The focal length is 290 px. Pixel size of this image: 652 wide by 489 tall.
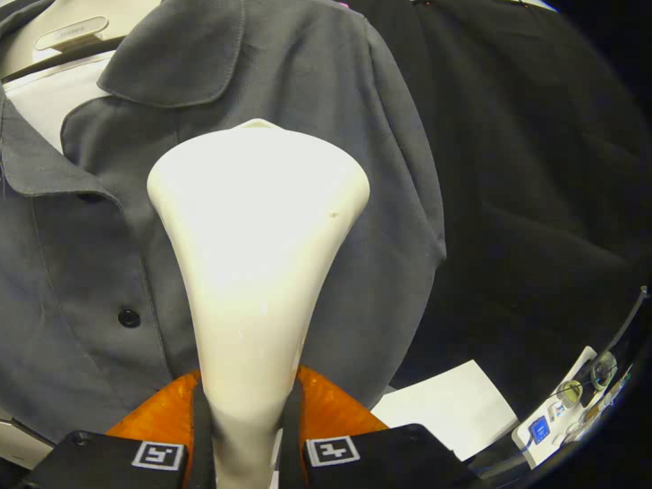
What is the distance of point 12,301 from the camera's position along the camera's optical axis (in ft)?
0.32

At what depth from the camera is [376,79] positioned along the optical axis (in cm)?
15.5

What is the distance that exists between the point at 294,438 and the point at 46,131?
0.20 meters

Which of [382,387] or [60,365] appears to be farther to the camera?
[382,387]

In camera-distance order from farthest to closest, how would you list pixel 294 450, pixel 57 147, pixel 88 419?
pixel 88 419 → pixel 57 147 → pixel 294 450

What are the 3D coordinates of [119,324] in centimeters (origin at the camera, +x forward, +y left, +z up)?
(13.5, 12.1, -5.9)

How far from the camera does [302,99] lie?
146 millimetres

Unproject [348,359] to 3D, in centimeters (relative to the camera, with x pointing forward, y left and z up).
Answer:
(23.2, -2.5, -11.3)

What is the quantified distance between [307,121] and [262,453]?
201 millimetres

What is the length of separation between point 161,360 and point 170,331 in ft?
0.09

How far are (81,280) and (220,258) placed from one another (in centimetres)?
10.1

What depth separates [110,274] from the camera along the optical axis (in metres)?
0.13

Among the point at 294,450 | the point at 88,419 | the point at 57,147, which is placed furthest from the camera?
the point at 88,419

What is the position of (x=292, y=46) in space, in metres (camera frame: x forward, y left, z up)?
(0.131, 0.009, 0.134)

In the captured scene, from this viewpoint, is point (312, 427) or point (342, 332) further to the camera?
point (342, 332)

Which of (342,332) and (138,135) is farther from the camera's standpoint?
(342,332)

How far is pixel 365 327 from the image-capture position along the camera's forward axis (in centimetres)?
22.3

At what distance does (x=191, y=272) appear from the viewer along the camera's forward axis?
10.3 centimetres

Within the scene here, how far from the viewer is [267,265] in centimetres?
10.3

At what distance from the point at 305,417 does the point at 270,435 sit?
2.8 cm

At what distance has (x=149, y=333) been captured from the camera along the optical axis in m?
0.14

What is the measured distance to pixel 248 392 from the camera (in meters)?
0.10

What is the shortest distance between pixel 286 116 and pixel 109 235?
0.12 meters
